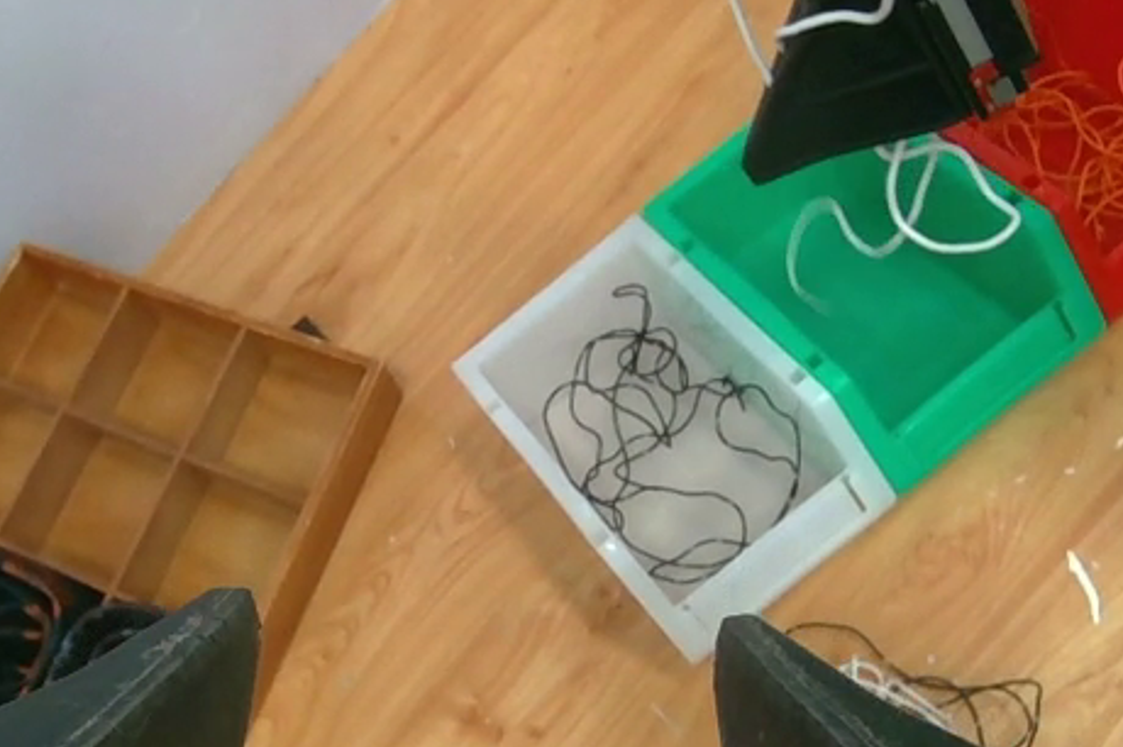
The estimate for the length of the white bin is 185 mm.
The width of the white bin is 118 mm.
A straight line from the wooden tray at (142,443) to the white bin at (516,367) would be 234 mm long.
